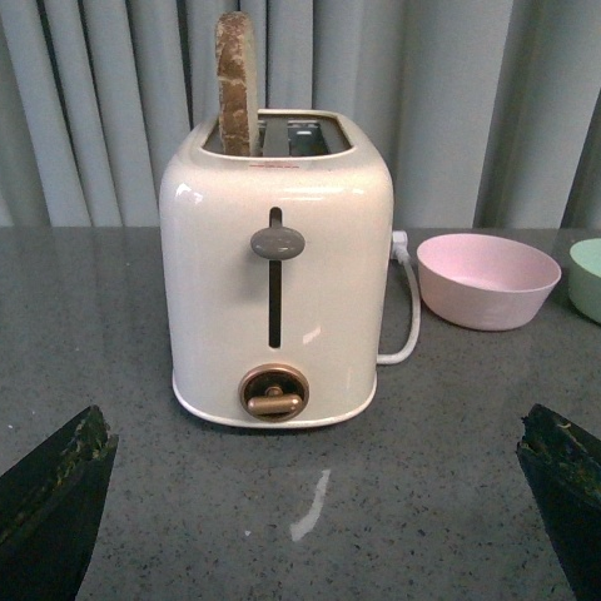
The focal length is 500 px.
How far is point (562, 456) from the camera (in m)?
0.086
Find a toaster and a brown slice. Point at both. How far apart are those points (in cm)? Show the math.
Toaster: at (278, 234), depth ≈ 21.6 cm
Brown slice: at (233, 30), depth ≈ 27.8 cm
Gap in the image plane ≈ 12.6 cm
Depth gap = 27.8 - 21.6 = 6.2 cm
Total distance = √(gap in the image plane² + depth gap²) = √(12.6² + 6.2²) = 14.0 cm
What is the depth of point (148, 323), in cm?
42.1
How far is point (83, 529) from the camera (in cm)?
8.7
